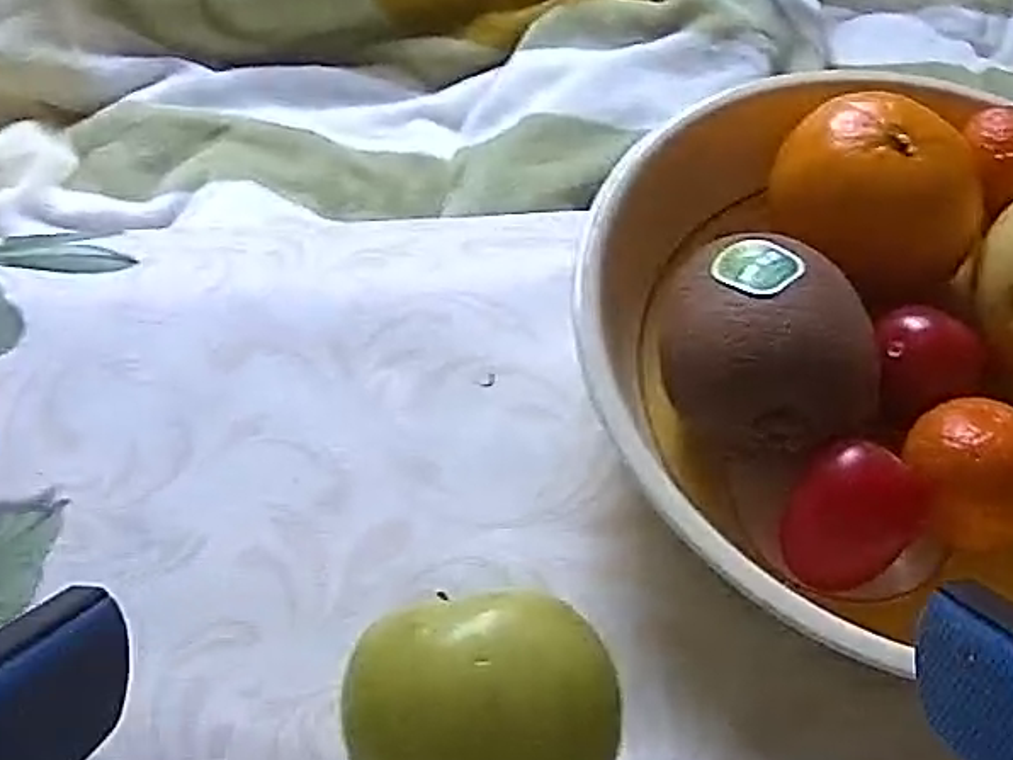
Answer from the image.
How far from the camera would you say the orange @ 872,177 is, in inches? Leave out the unit.
12.3
Any idea how far the brown kiwi @ 769,354 is from the fruit bowl @ 684,186, in inches? Leave out the unit.
3.1
Measured side to side, is the brown kiwi larger than 4 inches?
No
what depth is the fruit bowl at
(in inches) Leave out the unit.
13.5
Between the small red tomato @ 854,507 and the orange @ 872,177, what's the distance, in inches? Leave out the unit.
3.5
